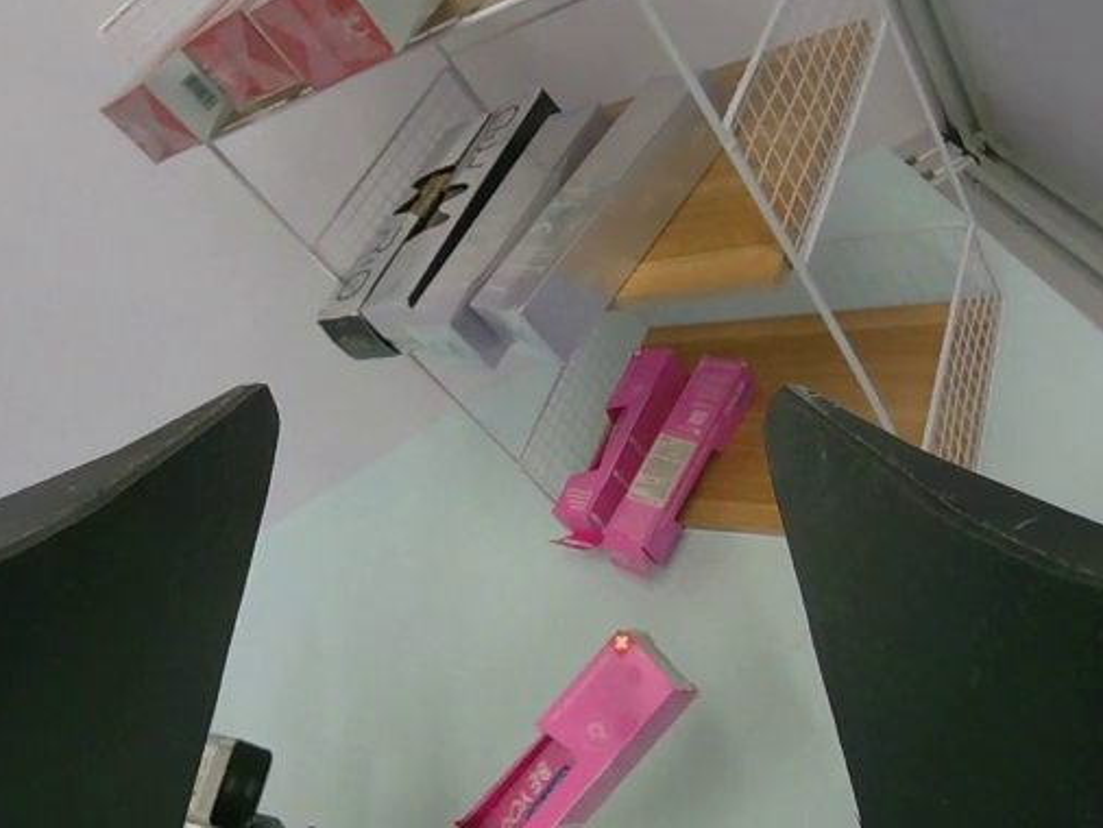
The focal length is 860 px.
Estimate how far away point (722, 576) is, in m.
0.565
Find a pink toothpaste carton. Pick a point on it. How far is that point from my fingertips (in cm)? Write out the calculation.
Where the fingertips would meet: pixel (517, 407), depth ~ 14.9 cm
Pink toothpaste carton: pixel (648, 391), depth ~ 66.2 cm
Ahead = object depth - fingertip depth = 66.2 - 14.9 = 51.3 cm
Right of the fingertips ~ 9.8 cm
Down from the fingertips ~ 4.6 cm
Total distance = sqrt(ahead**2 + right**2 + down**2) = sqrt(51.3**2 + 9.8**2 + 4.6**2) = 52.4 cm
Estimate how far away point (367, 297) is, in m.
0.499
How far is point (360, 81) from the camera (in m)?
0.687
